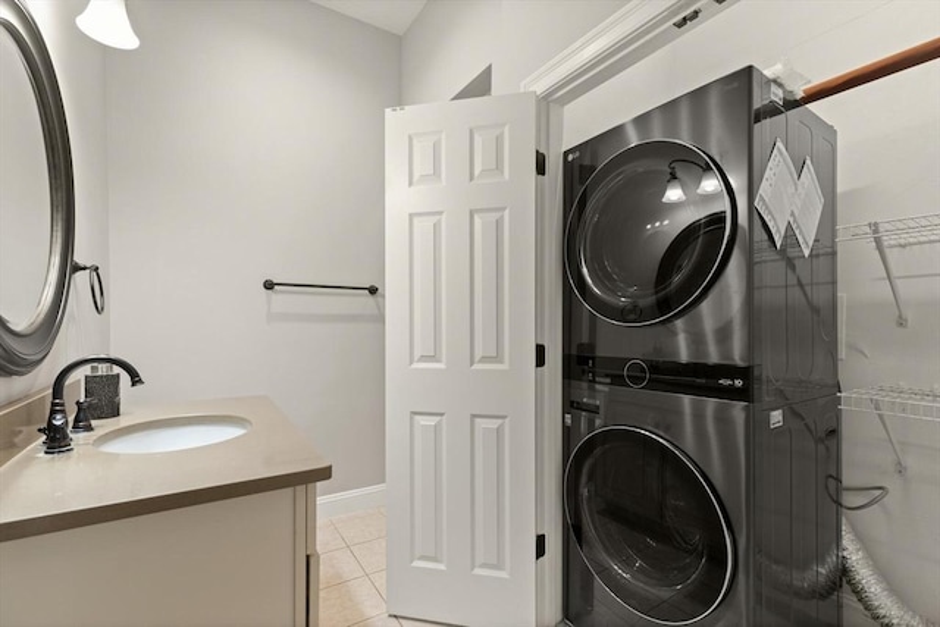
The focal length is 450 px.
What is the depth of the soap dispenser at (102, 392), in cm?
131.1
